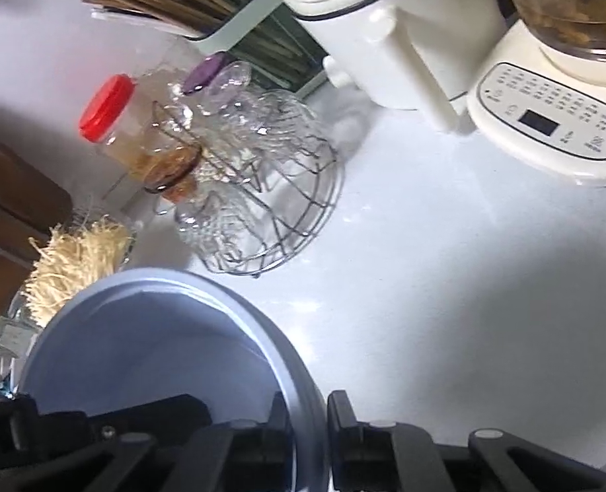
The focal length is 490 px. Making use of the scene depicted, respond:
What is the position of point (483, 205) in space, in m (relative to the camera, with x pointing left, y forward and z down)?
(-0.136, 0.351, -0.032)

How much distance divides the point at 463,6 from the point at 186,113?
10.40 inches

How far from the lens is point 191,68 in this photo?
1.692ft

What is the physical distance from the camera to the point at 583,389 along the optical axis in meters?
0.25

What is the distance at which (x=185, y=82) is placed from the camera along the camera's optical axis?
0.47m

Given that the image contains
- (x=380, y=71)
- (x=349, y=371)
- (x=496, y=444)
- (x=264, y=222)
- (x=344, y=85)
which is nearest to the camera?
(x=496, y=444)

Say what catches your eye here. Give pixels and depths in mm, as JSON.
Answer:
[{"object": "blue bowl", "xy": [165, 352], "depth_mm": 170}]

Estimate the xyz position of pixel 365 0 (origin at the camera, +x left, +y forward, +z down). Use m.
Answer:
(-0.046, 0.334, -0.185)

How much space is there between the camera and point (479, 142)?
1.247 ft

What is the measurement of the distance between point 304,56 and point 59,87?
12.60 inches

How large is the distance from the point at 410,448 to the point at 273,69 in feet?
1.68

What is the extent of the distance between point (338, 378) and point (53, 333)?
0.25 m

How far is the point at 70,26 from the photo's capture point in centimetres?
51.5

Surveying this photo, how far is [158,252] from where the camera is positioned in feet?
1.98

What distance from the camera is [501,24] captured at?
385mm

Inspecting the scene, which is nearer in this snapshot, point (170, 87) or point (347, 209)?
point (347, 209)

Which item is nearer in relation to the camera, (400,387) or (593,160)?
(593,160)

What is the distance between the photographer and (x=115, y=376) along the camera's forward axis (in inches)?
6.61
